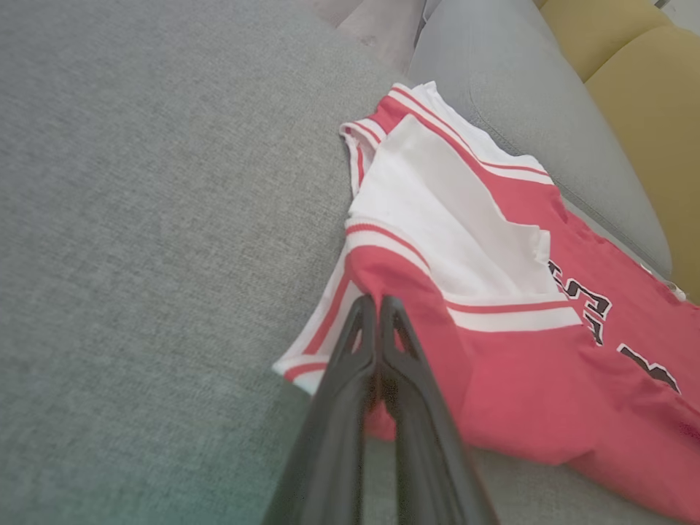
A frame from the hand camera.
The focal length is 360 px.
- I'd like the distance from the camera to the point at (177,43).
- 182 mm
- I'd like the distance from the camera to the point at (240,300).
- 125 mm
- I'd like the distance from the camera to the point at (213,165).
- 149 mm
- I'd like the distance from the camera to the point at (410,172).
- 196 mm
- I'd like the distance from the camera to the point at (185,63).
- 175 mm
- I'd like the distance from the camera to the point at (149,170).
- 135 mm
